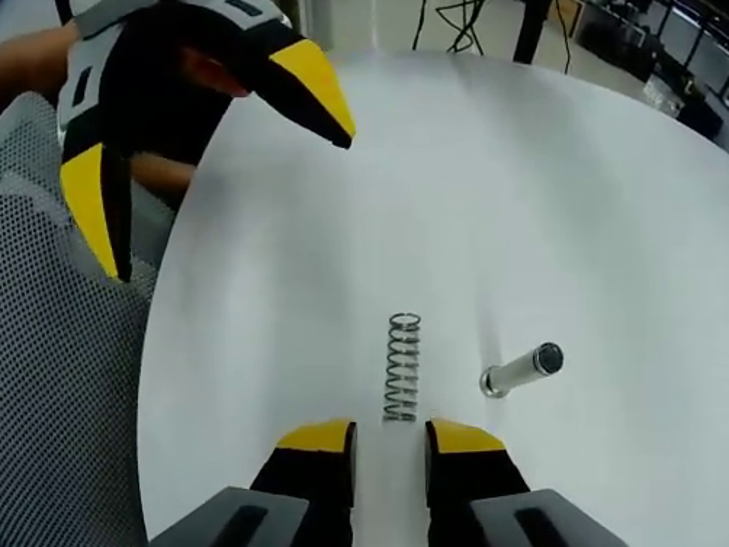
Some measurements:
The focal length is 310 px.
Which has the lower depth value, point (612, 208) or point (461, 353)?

Point (461, 353)

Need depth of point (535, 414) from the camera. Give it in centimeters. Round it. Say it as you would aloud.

Thirteen centimetres

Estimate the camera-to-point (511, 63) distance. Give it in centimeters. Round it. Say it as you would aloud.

Thirty-two centimetres

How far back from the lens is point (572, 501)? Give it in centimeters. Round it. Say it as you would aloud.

Ten centimetres

